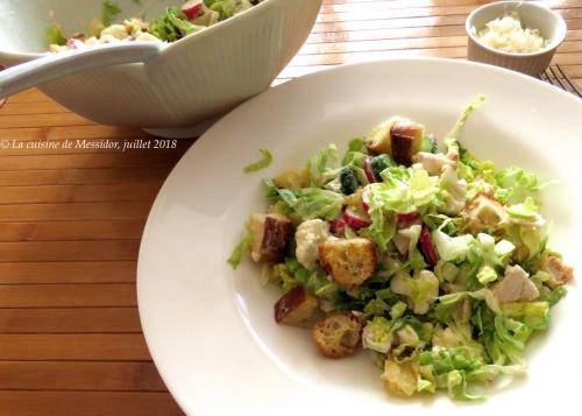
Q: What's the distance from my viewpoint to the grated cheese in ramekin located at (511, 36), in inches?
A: 22.1 in
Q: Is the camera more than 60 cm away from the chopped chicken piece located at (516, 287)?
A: no
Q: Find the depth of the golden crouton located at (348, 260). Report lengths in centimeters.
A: 45.0 cm
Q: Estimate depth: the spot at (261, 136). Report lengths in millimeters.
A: 523 mm
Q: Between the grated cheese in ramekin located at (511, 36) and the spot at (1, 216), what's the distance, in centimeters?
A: 35.4 cm
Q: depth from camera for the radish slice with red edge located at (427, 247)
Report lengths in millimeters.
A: 460 mm
